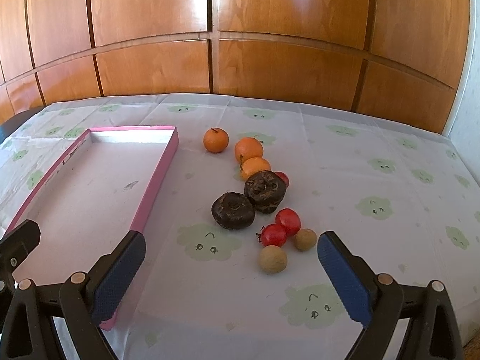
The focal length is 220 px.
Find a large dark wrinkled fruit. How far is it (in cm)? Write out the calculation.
Location: (232, 209)
Edge pixels: (221, 196), (245, 227)
Span in pixels = sqrt((245 - 221)^2 + (227 - 196)^2) = 39 px
Real span: about 4.2 cm
Depth = focal length * real span / span in pixels = 220 * 4.2 / 39 = 23.7 cm
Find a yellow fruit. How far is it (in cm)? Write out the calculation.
Location: (252, 166)
Edge pixels: (240, 172), (267, 161)
Span in pixels = sqrt((267 - 240)^2 + (172 - 161)^2) = 29 px
Real span: about 3.9 cm
Depth = focal length * real span / span in pixels = 220 * 3.9 / 29 = 29.6 cm
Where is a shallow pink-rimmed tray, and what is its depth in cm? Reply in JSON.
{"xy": [98, 192], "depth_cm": 26.3}
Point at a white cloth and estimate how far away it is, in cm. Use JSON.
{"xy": [393, 189], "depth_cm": 28.7}
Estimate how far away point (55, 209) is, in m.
0.23
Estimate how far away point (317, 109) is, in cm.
49.1
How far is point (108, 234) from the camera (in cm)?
21.4
